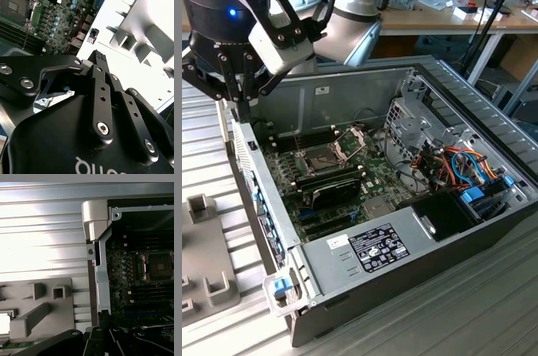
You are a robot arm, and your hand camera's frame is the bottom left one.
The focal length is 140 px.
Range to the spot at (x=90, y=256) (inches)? Approx. 9 in.
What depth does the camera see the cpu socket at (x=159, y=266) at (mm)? Approx. 349 mm.
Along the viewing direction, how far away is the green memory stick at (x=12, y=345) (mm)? Approx. 359 mm.
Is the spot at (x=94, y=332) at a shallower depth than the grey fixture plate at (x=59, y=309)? Yes.
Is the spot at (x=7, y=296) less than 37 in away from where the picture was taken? Yes.
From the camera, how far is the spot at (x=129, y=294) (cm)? Approx. 34 cm.
